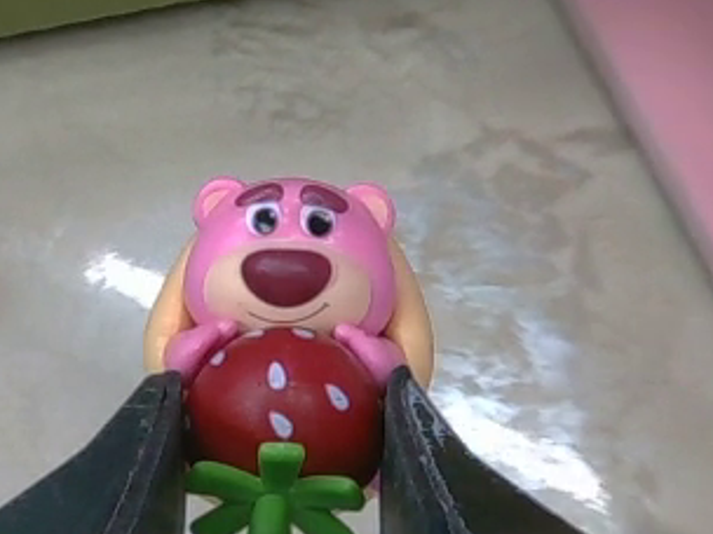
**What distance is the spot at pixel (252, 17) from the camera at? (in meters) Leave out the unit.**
0.408

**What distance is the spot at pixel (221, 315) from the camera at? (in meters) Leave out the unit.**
0.146

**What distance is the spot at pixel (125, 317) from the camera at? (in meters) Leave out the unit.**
0.371

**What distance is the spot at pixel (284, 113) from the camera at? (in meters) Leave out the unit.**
0.393

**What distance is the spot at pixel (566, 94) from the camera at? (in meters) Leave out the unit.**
0.385

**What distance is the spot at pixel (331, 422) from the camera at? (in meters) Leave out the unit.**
0.131

